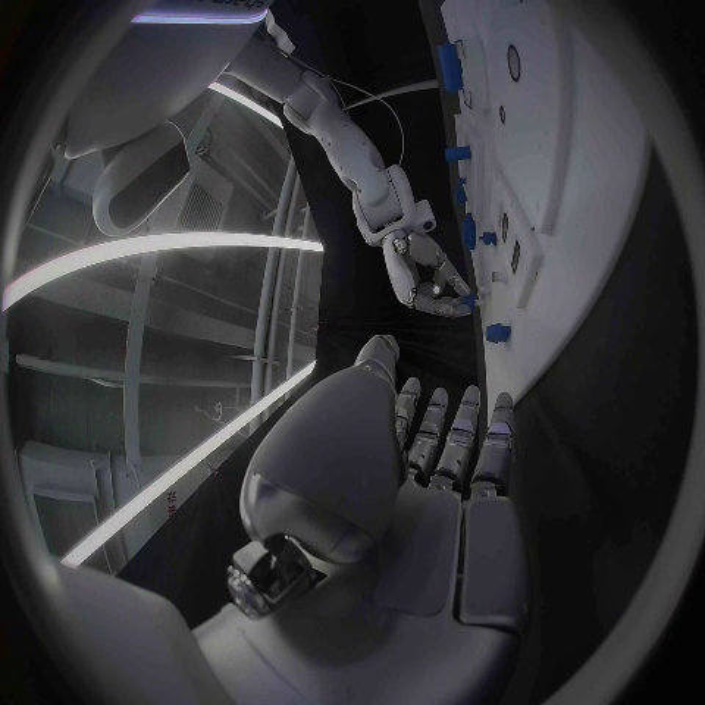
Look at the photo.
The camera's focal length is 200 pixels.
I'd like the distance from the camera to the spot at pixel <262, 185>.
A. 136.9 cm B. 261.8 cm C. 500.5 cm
B.
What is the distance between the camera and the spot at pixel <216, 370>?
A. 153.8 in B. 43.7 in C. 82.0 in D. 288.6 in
C.
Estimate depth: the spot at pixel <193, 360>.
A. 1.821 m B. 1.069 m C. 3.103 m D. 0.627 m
A.
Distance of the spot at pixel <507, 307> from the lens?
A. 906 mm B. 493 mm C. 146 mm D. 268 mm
C.
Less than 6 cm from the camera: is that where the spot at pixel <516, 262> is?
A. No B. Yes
A.
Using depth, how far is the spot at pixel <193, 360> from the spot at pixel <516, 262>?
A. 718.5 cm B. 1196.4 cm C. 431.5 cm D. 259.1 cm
D.
